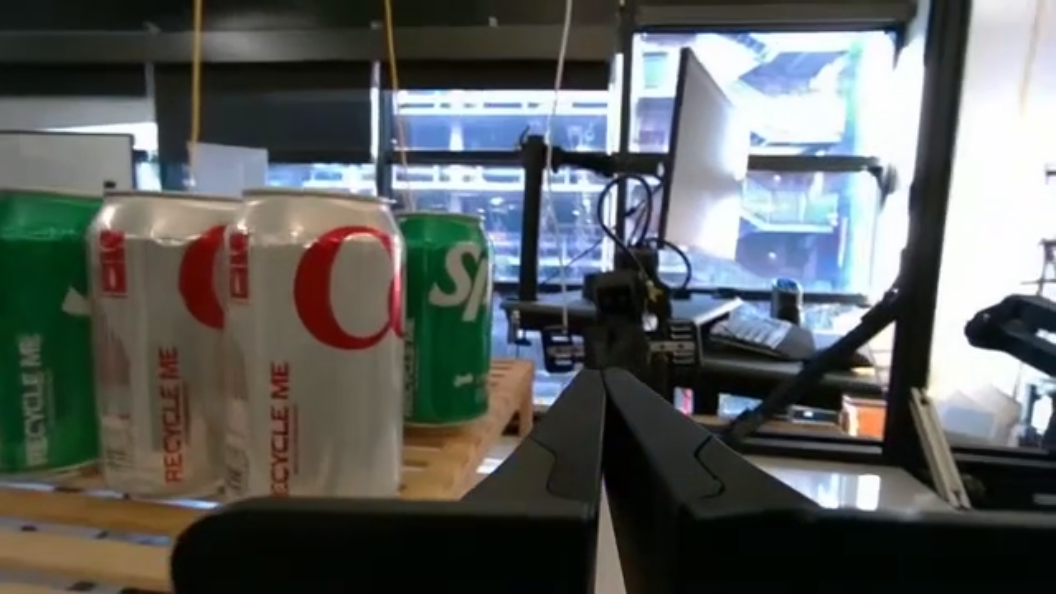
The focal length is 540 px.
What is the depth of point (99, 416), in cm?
21.1
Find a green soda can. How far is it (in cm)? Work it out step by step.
Pixel: (449, 249)
Endpoints: (444, 214), (450, 425)
Size in the image = sqrt((450 - 444)^2 + (425 - 214)^2) = 211 px
Real size: about 11.7 cm
Depth = focal length * real size / size in the image = 540 * 11.7 / 211 = 29.9 cm
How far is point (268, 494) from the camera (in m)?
0.185
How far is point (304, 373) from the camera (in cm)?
18.1
